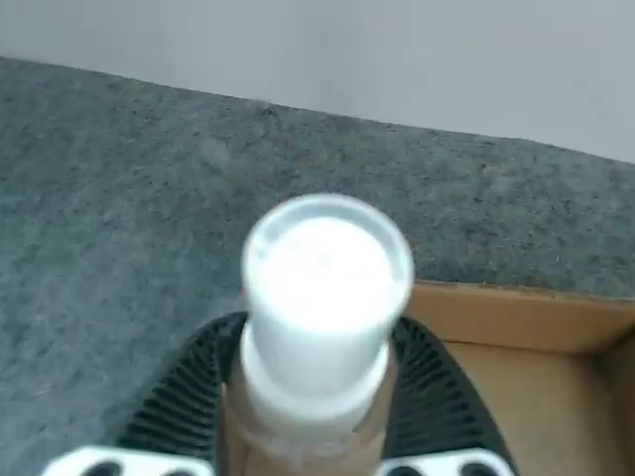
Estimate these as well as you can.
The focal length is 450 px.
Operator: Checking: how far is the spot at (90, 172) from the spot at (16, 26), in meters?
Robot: Just about 0.165 m.
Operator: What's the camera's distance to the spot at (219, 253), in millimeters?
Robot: 238 mm.
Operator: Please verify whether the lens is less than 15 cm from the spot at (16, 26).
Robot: No.
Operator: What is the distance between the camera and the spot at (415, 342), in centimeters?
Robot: Around 10.8 cm.
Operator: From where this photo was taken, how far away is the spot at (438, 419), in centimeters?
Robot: 8.7 cm.
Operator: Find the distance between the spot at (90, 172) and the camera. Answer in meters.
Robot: It's 0.282 m away.
